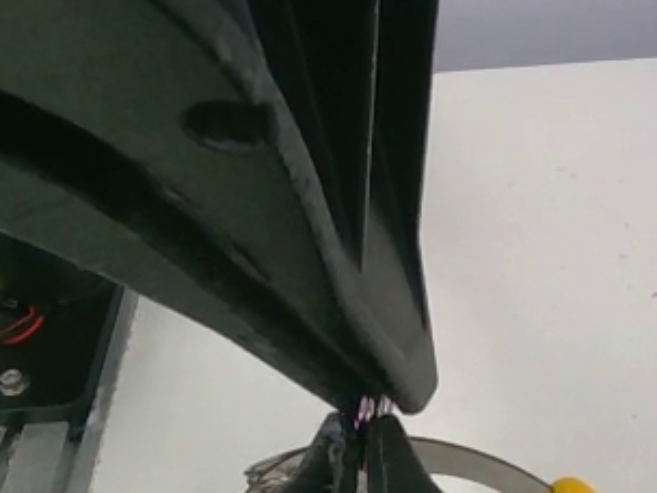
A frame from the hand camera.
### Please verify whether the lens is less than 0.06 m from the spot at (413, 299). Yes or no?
no

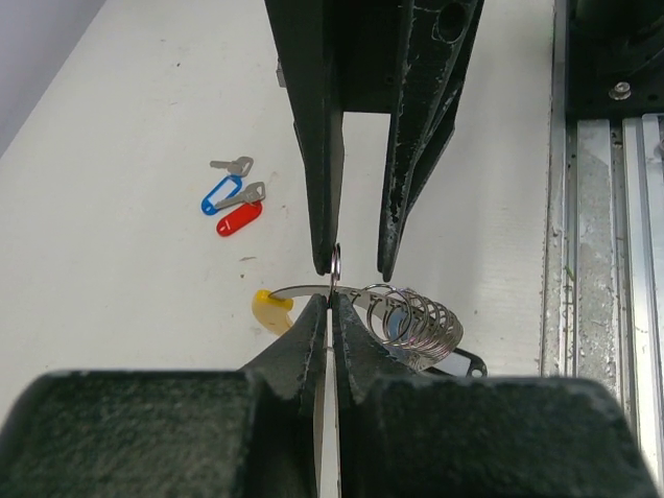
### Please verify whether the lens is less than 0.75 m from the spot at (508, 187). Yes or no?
yes

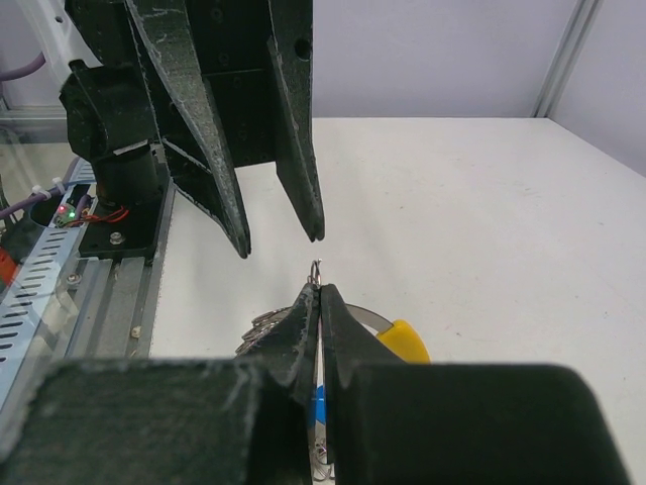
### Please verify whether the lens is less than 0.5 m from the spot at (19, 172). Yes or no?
no

